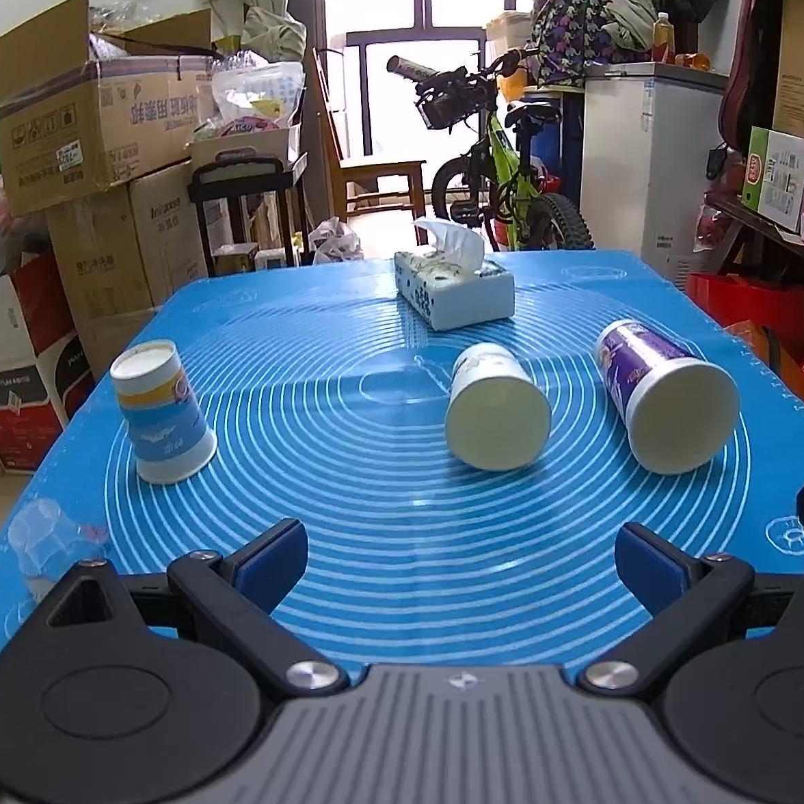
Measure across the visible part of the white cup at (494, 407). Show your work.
Real size ≈ 6.4 cm
Edges: (449, 400), (551, 417)
Size in pixels = √((551 − 449)² + (417 − 400)²) = 103 px
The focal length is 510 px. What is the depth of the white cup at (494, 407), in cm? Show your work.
Depth = focal length × real size ÷ size in pixels = 510 × 6.4 ÷ 103 = 31.7 cm
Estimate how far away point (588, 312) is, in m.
0.535
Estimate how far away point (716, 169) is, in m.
1.230
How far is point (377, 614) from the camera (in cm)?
23.9
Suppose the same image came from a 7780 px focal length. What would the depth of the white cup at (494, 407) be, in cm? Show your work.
Depth = focal length × real size ÷ size in pixels = 7780 × 6.4 ÷ 103 = 483.4 cm
